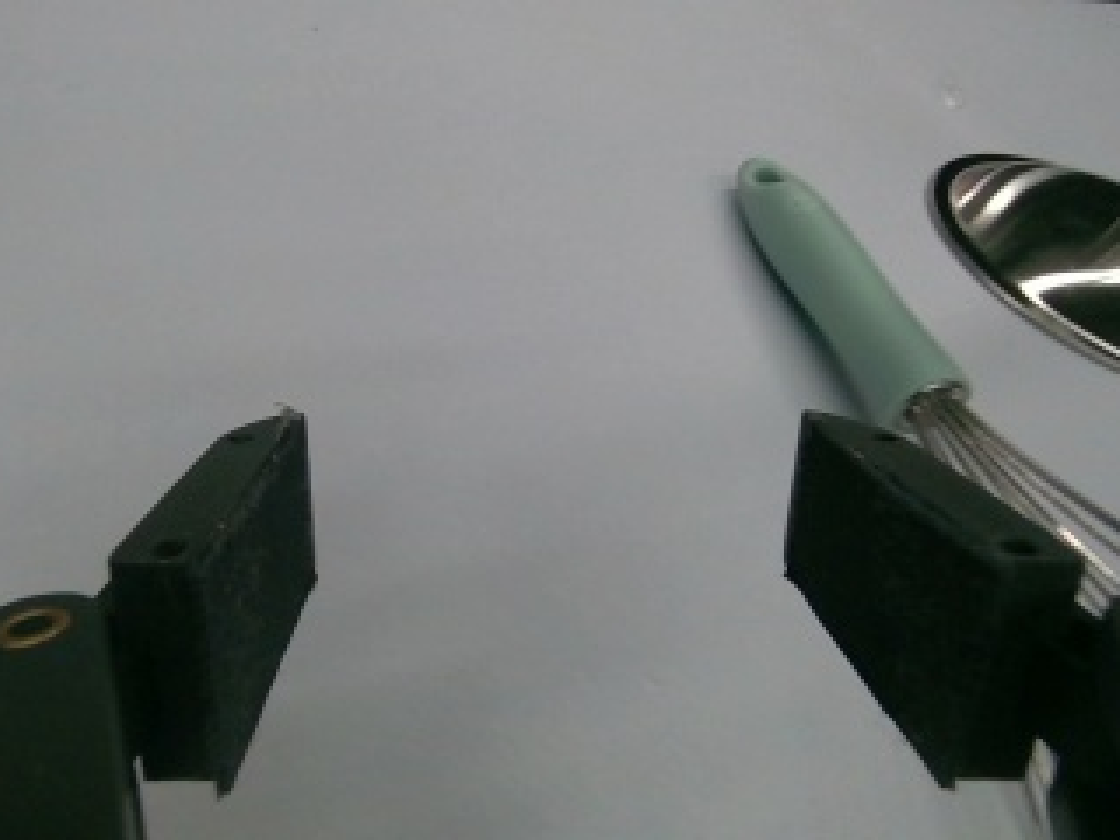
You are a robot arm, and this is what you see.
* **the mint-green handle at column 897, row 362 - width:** 2cm
